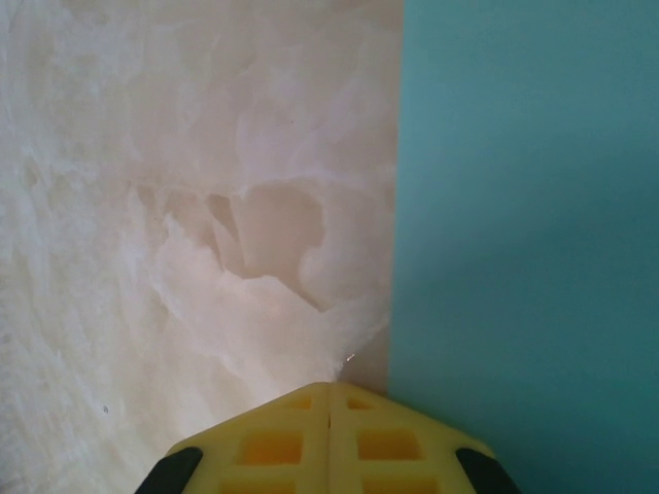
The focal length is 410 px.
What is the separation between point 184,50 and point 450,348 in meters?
0.101

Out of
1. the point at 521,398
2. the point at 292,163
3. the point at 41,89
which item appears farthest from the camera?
the point at 41,89

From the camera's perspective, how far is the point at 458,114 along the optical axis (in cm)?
6.8

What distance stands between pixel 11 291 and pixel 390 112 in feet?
0.788

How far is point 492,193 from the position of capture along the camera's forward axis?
6.5 centimetres

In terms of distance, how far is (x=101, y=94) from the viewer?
137 millimetres

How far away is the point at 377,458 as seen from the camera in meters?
0.072

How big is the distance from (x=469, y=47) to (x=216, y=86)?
0.065 meters

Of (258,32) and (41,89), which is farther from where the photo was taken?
(41,89)

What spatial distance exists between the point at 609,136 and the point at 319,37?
0.057 meters

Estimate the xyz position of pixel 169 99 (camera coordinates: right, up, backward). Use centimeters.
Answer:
(-4.6, 4.4, -11.6)

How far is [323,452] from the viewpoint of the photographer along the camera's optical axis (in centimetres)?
6.2

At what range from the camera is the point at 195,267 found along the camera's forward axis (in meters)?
0.120

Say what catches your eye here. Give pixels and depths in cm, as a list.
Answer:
- sheet [525,237]: 6.3 cm

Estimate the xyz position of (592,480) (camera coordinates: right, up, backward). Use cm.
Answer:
(4.1, -3.6, -6.3)

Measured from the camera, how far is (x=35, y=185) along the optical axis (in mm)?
181

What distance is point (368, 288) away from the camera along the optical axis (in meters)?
0.086

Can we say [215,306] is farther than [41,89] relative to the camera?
No
